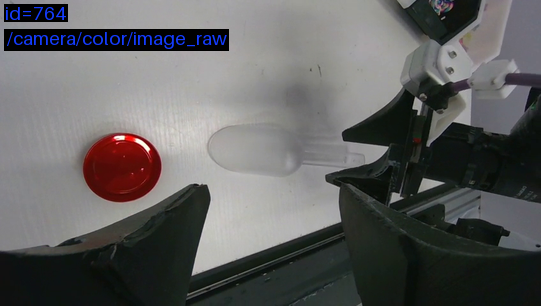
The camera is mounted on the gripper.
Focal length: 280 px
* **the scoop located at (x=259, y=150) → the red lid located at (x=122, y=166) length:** 6 inches
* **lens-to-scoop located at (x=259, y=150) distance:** 13 inches
